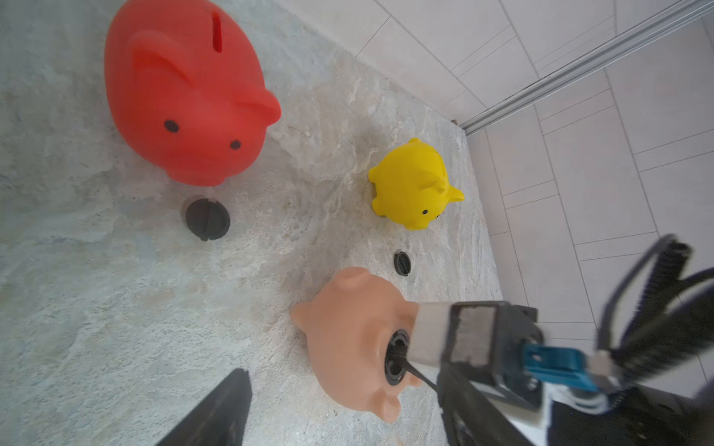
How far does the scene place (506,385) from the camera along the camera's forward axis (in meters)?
0.09

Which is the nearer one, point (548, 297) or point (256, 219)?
point (256, 219)

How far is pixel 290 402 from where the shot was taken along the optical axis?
9.30 inches

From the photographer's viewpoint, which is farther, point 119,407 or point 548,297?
point 548,297

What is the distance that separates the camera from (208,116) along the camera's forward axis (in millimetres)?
157

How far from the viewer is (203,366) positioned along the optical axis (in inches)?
7.79

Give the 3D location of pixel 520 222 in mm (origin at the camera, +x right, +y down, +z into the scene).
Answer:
(485, -31, 690)

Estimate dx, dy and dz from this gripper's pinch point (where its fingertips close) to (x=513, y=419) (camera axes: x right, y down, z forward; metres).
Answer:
(0.068, 0.020, 0.006)

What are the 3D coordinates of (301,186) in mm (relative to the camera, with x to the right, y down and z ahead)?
(-54, -53, 297)

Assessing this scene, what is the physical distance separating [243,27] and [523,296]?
0.83 m

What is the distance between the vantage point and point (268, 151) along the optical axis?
0.909 feet

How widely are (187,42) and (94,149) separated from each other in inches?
4.17

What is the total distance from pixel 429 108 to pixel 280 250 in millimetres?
527

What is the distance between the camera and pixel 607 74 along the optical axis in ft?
1.85

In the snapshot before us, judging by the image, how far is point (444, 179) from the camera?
0.33m

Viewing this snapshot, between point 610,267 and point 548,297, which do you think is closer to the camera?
point 610,267

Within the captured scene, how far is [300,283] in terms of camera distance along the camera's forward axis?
0.888 feet

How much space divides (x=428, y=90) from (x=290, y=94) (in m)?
0.40

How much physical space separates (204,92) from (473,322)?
0.19 meters

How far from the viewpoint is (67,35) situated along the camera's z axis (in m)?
0.18

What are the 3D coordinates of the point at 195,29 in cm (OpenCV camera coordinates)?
(-9.2, -11.8, 15.2)

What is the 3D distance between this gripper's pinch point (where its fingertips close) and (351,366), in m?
0.12

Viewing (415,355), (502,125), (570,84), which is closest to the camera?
(415,355)

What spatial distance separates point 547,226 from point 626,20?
40.8cm

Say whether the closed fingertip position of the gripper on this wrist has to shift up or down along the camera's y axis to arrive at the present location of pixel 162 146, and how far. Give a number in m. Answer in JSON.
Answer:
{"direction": "up", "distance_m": 0.103}

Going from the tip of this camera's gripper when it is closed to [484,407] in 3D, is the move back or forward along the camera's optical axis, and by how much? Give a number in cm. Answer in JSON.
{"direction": "back", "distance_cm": 2.6}

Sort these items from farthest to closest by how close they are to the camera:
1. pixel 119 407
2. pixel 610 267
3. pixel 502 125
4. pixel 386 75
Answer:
1. pixel 502 125
2. pixel 610 267
3. pixel 386 75
4. pixel 119 407
